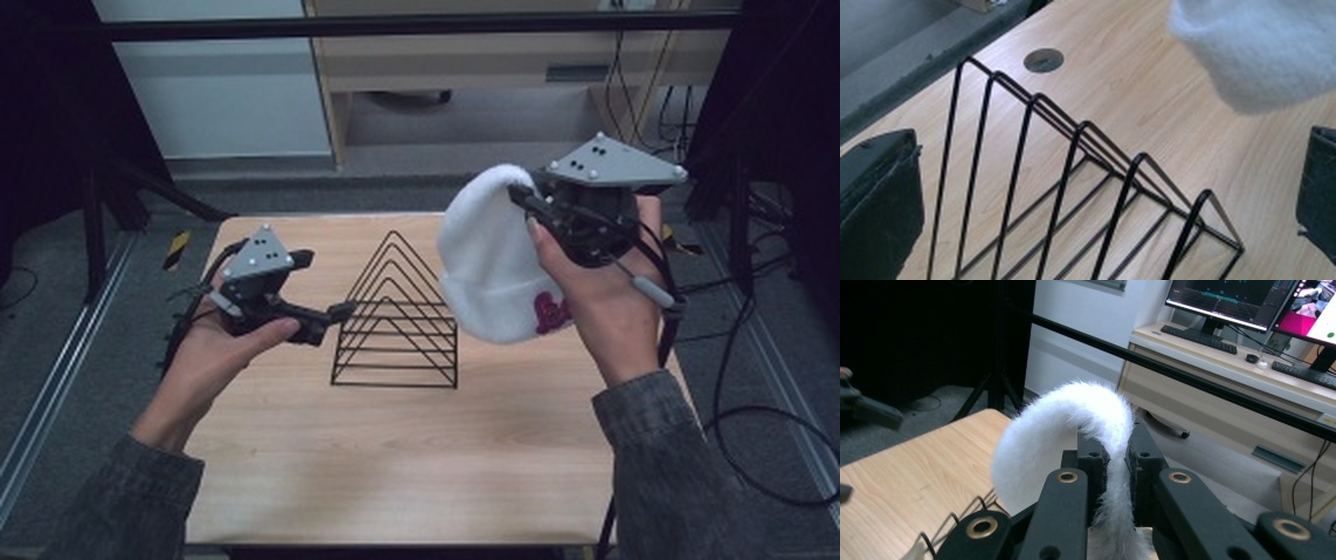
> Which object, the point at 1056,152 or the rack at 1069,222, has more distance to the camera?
The point at 1056,152.
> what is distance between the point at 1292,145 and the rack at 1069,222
22.2 cm.
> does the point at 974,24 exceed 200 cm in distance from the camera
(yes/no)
No.
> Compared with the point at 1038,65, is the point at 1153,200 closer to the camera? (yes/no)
Yes.
